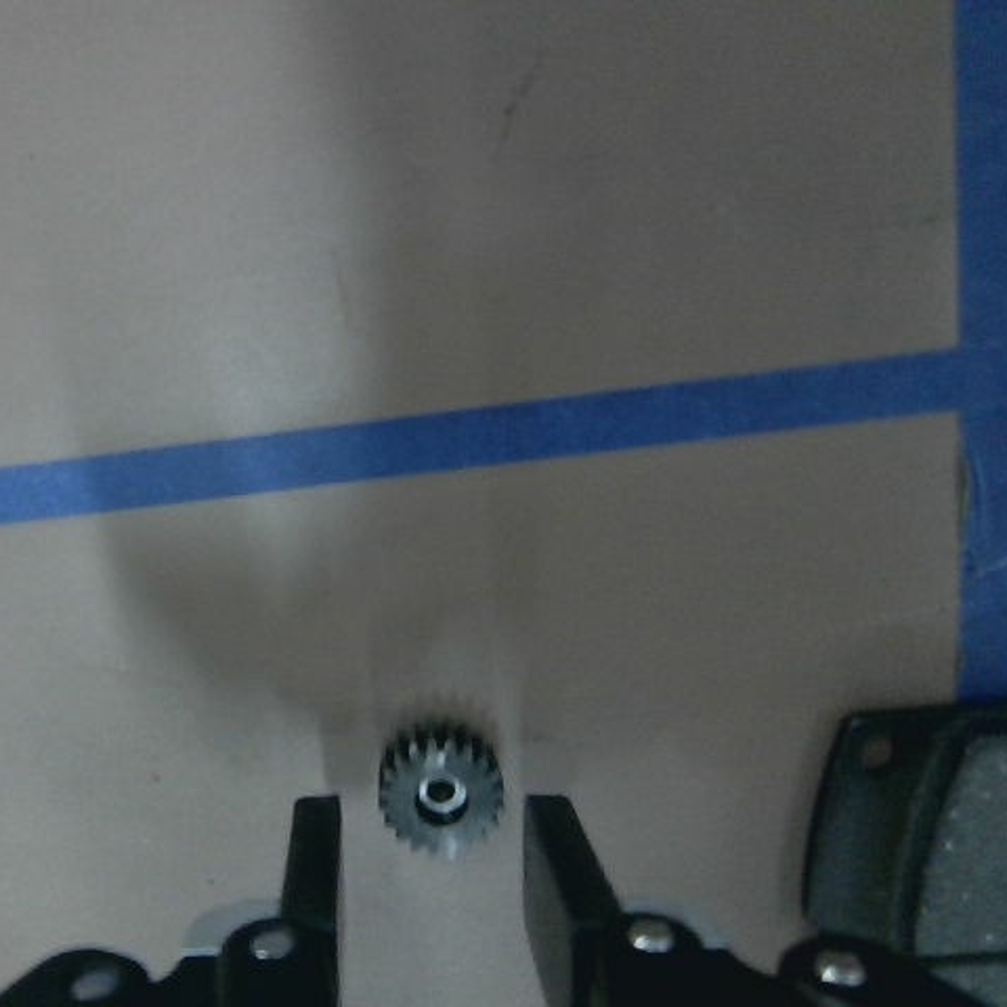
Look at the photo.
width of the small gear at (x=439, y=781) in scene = 0.9 in
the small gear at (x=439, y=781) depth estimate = 7.1 in
